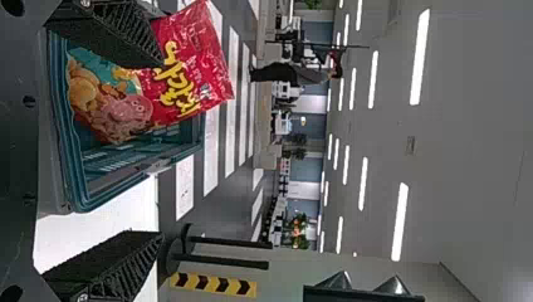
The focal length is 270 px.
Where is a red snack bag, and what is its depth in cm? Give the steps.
Position in the image: (187, 86)
Edges: (138, 76), (220, 50)
Size in the image = √((220 − 138)² + (76 − 50)²) = 86 px
Physical size ≈ 12.5 cm
Distance = focal length × physical size / size in the image = 270 × 12.5 / 86 = 39.2 cm
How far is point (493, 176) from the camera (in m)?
2.243
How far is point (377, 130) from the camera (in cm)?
559.1
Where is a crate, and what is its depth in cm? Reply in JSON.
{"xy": [102, 167], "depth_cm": 31.4}
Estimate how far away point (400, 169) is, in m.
4.242
